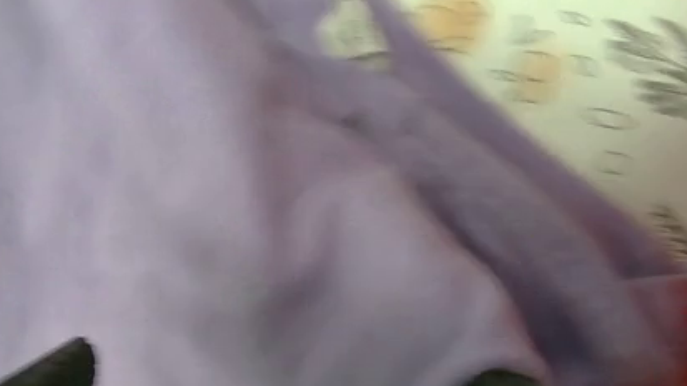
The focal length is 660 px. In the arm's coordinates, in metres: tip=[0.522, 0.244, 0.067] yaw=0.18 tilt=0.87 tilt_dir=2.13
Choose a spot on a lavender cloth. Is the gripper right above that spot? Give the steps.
Lavender cloth: at (92, 135)
Where the gripper would land: (286, 341)
Error right in the image ≈ -0.076 m
Error up in the image ≈ 0.057 m
Image right, in the arm's axes = (cos(yaw), sin(yaw)) = (cos(0.18), sin(0.18)) = (0.984, 0.179)
Image up, in the arm's axes = (-sin(yaw), cos(yaw)) = (-0.179, 0.984)
Move = error right · image right + error up · image up = -0.076 · (0.984, 0.179) + 0.057 · (-0.179, 0.984) = (-0.085, 0.042) m
Target = tip + move = (0.522, 0.244) + (-0.085, 0.042) = (0.437, 0.286) m
Length of the move = √((-0.085)² + 0.042²) = 0.095 m
Lined up (within 0.02 m)? 0.095 ≥ 0.02, so no
